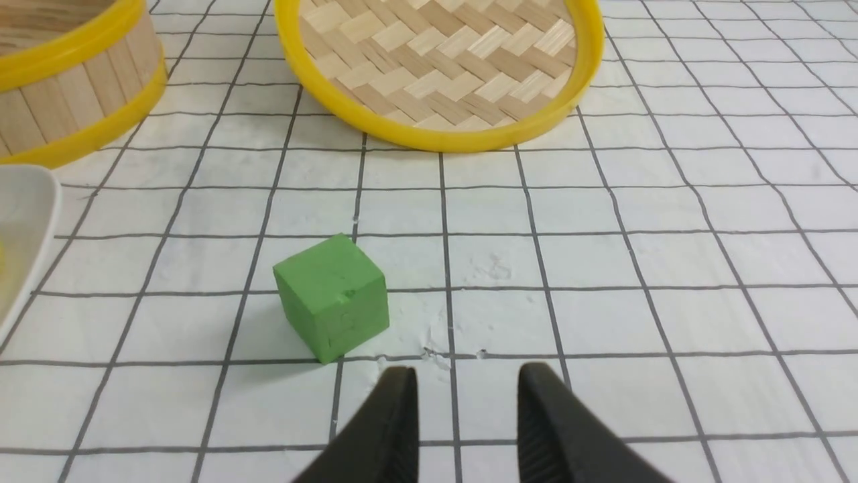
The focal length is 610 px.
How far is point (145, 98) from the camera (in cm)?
40.2
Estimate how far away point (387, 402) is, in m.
0.10
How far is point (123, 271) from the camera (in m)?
0.30
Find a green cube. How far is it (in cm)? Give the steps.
Pixel: (332, 287)
Edge pixels: (307, 248), (362, 343)
Apparent size = sqrt((362 - 307)^2 + (343 - 248)^2) = 110 px
Real size ≈ 4.7 cm
Depth = focal length * real size / apparent size = 610 * 4.7 / 110 = 26.1 cm
